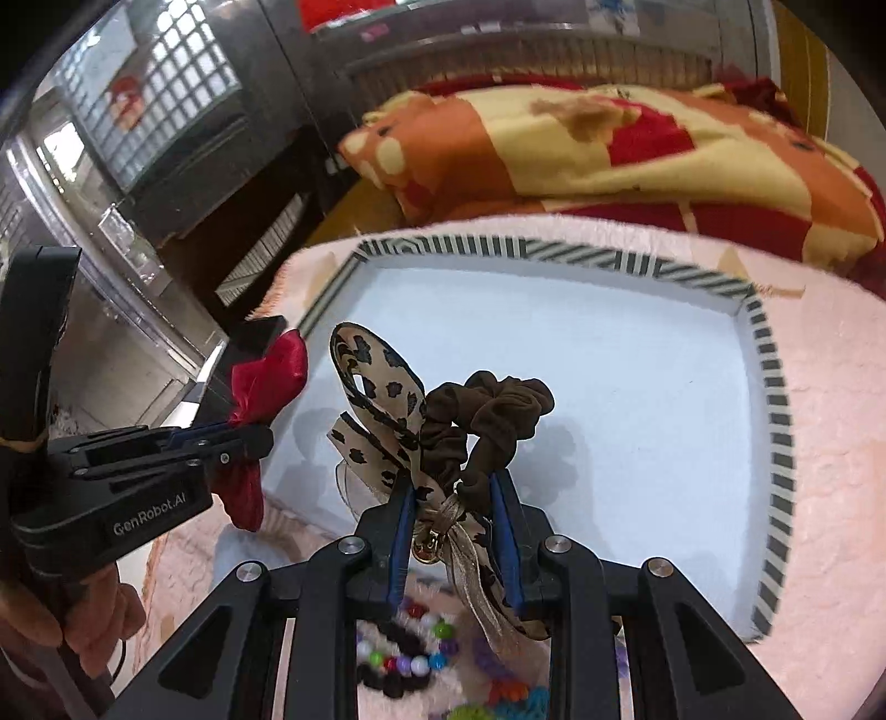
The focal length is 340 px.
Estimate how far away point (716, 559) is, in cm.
12.1
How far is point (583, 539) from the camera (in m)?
0.151
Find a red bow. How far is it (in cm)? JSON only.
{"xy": [269, 383], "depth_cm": 15.2}
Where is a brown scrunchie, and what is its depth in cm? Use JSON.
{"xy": [503, 414], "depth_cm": 12.1}
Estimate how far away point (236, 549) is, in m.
0.153
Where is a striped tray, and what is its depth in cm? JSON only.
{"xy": [663, 448], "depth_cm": 16.1}
